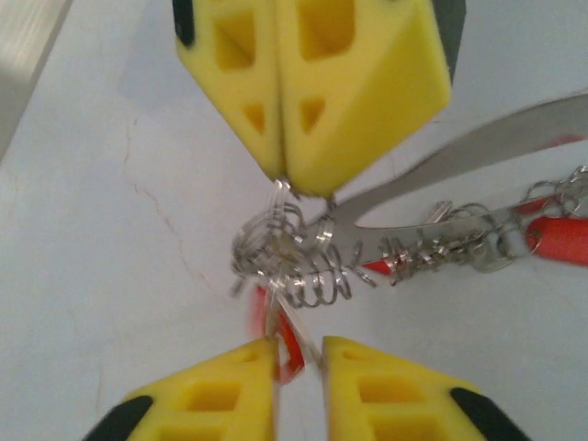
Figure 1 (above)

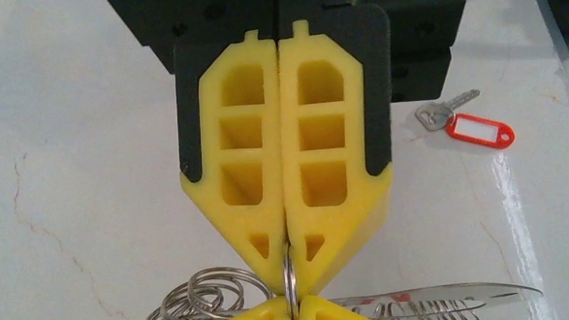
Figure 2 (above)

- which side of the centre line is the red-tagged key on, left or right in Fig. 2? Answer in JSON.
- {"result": "right"}
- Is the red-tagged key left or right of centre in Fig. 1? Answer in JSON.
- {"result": "right"}
